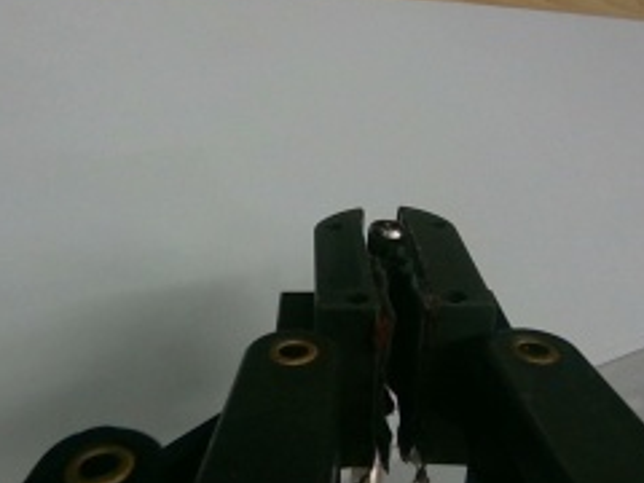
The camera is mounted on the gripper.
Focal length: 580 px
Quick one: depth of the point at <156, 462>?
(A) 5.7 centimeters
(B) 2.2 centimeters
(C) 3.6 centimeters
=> (A) 5.7 centimeters
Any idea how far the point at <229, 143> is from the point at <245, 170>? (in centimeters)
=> 1.2 centimeters.
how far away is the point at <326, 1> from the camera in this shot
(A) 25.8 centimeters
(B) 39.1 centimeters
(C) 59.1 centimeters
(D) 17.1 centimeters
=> (A) 25.8 centimeters
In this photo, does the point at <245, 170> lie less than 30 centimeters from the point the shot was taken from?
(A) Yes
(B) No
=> (A) Yes
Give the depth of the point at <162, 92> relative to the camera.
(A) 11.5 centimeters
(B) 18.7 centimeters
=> (B) 18.7 centimeters
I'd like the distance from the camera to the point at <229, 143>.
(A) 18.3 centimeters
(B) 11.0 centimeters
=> (A) 18.3 centimeters
